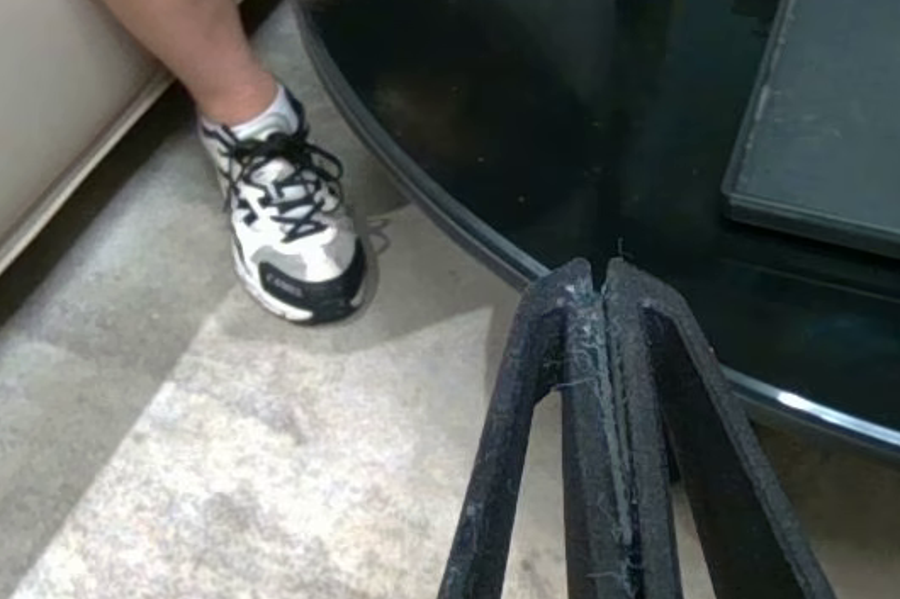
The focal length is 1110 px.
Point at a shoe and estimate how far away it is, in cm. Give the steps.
Position in the image: (289, 226)
Edge pixels: (260, 120), (319, 322)
Apparent span = √((319 − 260)² + (322 − 120)²) = 210 px
True span ≈ 19.1 cm
Depth = focal length × true span ÷ apparent span = 1110 × 19.1 ÷ 210 = 101.0 cm
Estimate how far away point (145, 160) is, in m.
1.204
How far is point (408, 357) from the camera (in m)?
1.026
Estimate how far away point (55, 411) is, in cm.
100.5
